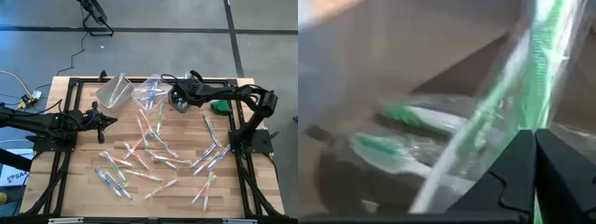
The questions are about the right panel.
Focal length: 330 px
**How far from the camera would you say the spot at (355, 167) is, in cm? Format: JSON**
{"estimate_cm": 17.4}

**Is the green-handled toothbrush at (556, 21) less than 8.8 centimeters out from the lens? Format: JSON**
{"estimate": false}

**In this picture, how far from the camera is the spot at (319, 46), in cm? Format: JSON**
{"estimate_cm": 19.0}

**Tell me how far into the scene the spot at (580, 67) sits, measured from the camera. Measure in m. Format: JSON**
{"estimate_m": 0.183}

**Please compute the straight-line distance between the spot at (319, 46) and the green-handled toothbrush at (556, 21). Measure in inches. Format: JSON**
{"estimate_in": 5.2}

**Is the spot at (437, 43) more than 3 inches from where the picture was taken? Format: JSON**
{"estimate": true}

